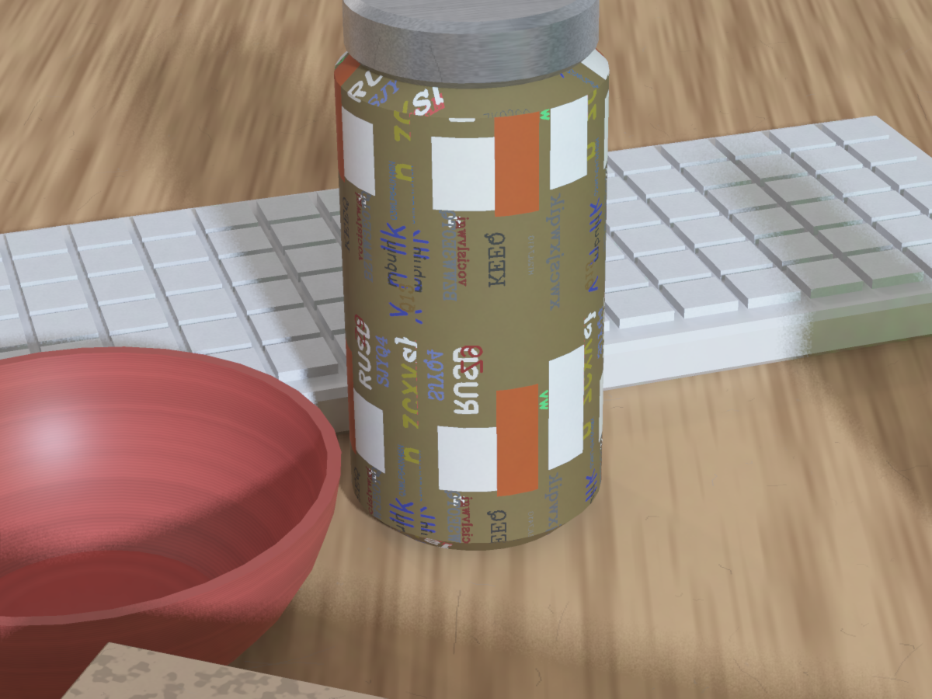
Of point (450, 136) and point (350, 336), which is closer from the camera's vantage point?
point (450, 136)

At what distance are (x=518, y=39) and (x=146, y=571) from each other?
15.3cm

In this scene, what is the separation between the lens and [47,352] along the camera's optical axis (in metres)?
0.52

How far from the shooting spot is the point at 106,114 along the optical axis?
77.7 centimetres

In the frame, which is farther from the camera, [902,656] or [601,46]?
[601,46]

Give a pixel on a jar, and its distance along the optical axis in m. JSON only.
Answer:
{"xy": [474, 263], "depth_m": 0.479}

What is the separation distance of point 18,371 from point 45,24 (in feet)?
1.25

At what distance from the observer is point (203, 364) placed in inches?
20.19

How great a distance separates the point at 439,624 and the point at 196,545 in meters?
0.06

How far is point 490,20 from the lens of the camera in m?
0.46

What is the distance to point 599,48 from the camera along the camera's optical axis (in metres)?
0.83

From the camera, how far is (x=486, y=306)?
1.589ft

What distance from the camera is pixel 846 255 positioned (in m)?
0.63

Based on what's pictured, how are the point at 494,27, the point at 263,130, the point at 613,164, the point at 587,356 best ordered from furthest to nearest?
the point at 263,130
the point at 613,164
the point at 587,356
the point at 494,27

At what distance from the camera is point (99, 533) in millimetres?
516

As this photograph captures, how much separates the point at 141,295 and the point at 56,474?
10.0 centimetres

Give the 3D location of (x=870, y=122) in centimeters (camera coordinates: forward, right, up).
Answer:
(71.6, 13.3, 7.5)

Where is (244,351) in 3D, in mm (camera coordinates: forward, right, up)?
(577, -59, -1)
